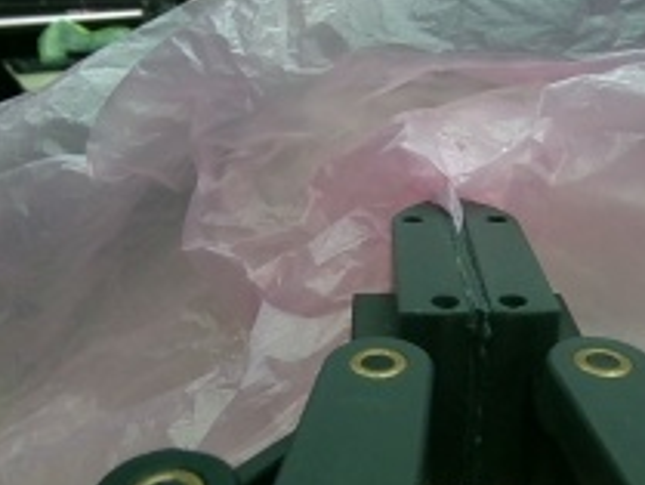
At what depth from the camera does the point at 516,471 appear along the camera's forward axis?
0.285 feet

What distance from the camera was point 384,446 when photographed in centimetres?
6.3

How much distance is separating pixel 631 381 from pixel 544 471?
0.060ft

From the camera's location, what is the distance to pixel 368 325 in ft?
0.303

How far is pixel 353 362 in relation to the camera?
7.7 centimetres

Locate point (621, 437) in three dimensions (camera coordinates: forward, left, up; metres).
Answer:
(0.061, -0.029, -0.019)

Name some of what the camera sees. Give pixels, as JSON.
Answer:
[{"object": "bag", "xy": [603, 143]}]

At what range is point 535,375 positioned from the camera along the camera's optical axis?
0.276ft

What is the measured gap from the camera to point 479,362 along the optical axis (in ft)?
0.279

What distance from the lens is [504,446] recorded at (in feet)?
0.284

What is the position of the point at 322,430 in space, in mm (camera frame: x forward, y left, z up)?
(66, 0, -18)

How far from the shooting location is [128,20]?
1.842 meters
